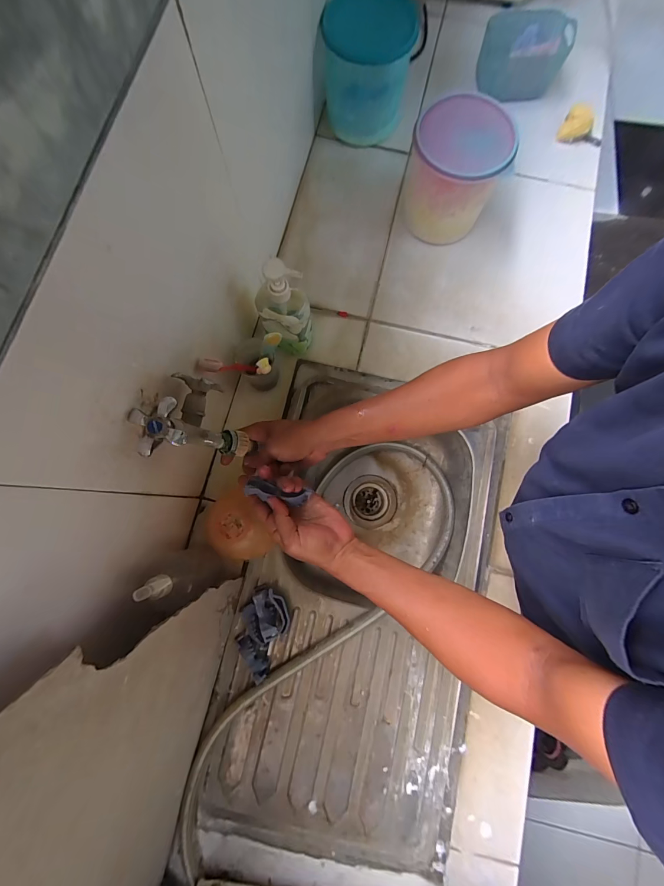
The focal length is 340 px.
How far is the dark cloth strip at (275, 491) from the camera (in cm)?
44.7
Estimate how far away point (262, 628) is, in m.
0.535
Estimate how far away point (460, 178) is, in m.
0.542
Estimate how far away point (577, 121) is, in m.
0.693
